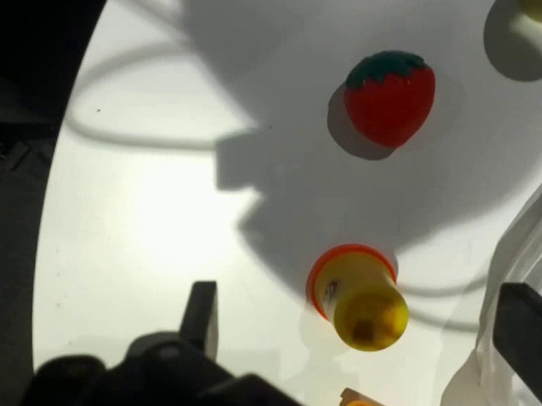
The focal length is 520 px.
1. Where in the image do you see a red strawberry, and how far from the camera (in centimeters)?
(391,103), 25.5 cm
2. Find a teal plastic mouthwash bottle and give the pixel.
The camera can't see the teal plastic mouthwash bottle from here.
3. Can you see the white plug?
No.
